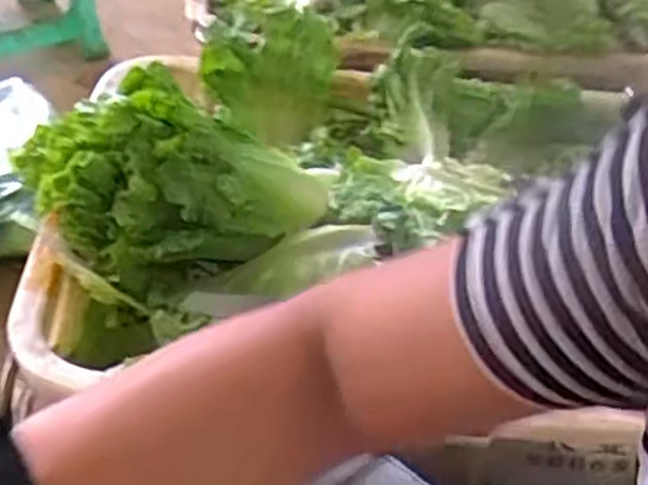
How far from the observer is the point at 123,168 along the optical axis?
605 mm

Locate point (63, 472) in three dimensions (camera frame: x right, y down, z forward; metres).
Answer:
(-0.101, 0.089, 0.325)

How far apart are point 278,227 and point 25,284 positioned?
7.89 inches

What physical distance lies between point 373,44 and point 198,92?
8.72 inches

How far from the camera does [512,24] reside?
1.065 meters

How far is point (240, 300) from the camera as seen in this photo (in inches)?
25.11

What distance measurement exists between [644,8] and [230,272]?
83.2 centimetres

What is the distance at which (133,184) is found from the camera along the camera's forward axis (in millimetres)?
610

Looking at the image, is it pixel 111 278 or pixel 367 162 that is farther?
pixel 367 162

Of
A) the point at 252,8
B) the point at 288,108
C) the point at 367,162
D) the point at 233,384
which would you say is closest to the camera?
the point at 233,384

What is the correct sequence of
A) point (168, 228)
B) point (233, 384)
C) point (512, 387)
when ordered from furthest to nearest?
point (168, 228) > point (233, 384) > point (512, 387)

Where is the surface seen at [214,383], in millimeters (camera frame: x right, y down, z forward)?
(-45, 58, 340)

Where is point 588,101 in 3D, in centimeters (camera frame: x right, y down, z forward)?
(29.7, -15.8, 93.2)

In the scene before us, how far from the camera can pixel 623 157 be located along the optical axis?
26.6cm

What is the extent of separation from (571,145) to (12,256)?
72.3 cm

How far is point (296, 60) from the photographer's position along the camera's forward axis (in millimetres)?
916

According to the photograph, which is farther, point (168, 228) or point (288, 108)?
point (288, 108)

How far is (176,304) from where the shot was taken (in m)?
0.640

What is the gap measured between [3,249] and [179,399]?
0.849 m

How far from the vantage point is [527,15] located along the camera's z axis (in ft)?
3.583

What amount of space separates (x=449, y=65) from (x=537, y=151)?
0.140 m

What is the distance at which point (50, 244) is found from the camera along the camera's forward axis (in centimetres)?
66.3

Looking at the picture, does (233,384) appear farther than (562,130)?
No
